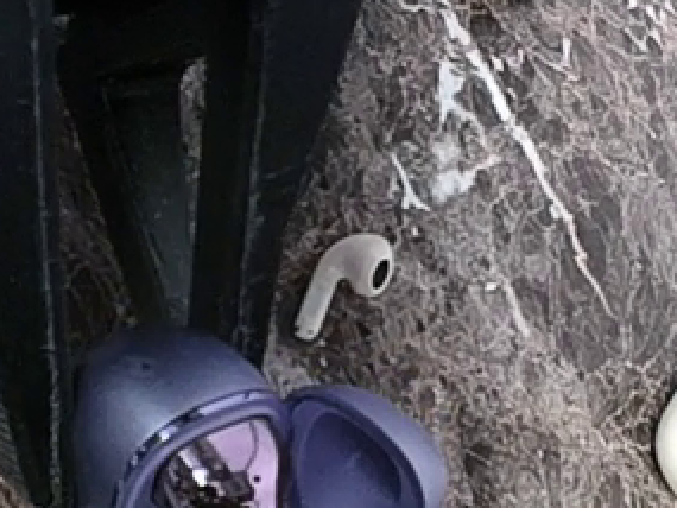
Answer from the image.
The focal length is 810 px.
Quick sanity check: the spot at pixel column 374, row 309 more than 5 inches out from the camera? yes
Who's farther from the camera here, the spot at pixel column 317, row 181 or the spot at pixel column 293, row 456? the spot at pixel column 317, row 181
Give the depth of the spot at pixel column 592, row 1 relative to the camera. approx. 10.8 inches
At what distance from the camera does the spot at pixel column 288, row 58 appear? approx. 4.0 inches
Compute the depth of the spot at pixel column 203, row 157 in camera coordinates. approx. 4.3 inches
